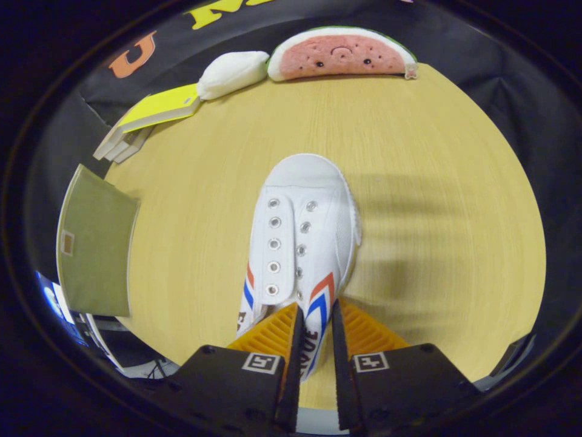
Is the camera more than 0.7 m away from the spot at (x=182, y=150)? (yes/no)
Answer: no
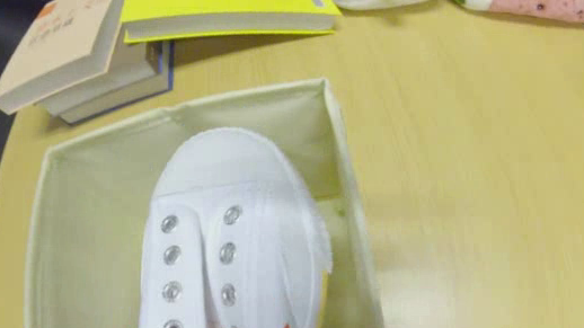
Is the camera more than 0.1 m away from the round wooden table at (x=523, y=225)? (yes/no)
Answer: yes
